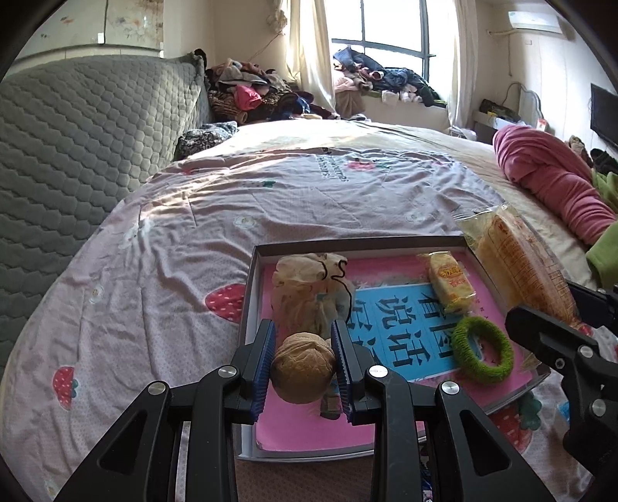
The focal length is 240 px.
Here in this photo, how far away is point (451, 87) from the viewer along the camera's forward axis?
1.715m

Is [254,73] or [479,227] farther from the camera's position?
[254,73]

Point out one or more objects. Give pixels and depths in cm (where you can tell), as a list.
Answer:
- green ring (483, 355)
- small yellow snack pack (450, 282): 23.1 cm
- bed (174, 270): 29.2 cm
- shallow tray (251, 294): 23.8 cm
- walnut (302, 367): 8.7 cm
- crumpled net bag (305, 290)

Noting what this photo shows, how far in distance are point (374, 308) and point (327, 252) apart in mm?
91

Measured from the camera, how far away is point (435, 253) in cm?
26.3

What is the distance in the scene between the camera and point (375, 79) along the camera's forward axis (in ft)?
6.370

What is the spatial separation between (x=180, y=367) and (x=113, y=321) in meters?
0.130

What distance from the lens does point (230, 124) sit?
1.060m

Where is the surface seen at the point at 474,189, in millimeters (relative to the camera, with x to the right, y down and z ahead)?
(422, -187, 464)

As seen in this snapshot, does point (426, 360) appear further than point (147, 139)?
No

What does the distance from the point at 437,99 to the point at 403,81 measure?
0.536 m

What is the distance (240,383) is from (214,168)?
0.614m

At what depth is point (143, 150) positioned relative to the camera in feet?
2.071

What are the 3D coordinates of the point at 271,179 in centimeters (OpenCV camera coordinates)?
(-7.2, -18.2, 48.4)

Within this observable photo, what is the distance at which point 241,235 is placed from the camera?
0.338m

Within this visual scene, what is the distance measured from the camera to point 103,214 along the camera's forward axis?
47.1 cm

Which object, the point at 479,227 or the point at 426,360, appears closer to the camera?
the point at 479,227

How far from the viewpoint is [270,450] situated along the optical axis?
0.462ft
